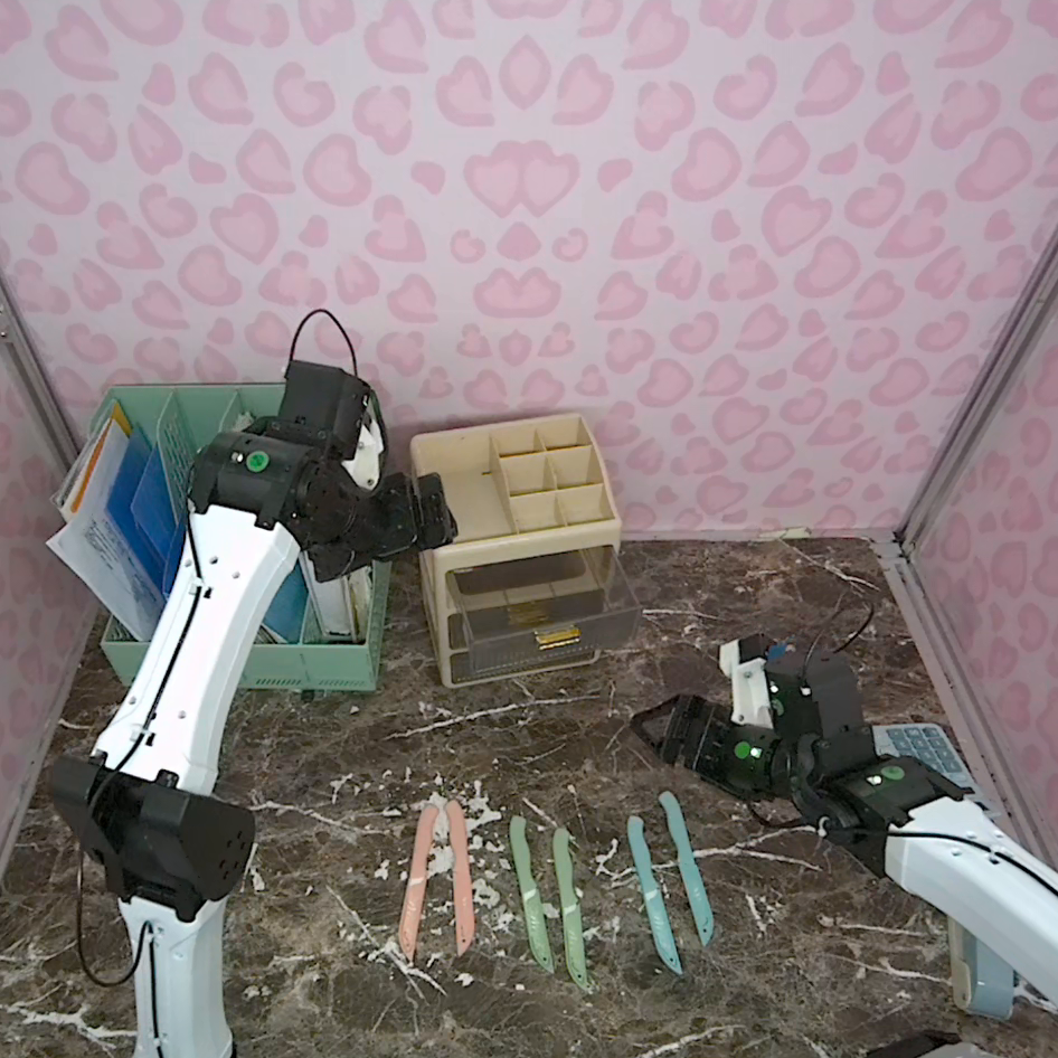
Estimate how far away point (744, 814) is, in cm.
95.5
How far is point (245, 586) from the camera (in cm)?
53.0
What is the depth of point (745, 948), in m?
0.86
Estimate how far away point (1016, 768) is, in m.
1.05
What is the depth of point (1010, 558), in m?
1.07
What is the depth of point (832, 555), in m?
1.22
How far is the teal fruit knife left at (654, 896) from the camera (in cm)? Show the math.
Edges: (633, 818), (675, 973)
Actual size ≈ 16.3 cm
Apparent size = √((675 - 633)² + (973 - 818)²) = 161 px
Focal length ≈ 840 px
Distance = focal length × actual size / apparent size = 840 × 16.3 / 161 = 85.0 cm
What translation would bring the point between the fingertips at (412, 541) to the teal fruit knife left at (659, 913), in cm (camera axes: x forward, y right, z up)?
6.1, 25.6, -38.6
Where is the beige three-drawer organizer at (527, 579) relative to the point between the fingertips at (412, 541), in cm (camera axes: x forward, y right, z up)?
15.3, 12.3, -3.2
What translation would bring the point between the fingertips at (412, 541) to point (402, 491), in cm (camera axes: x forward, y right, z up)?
-10.3, -0.2, 3.5
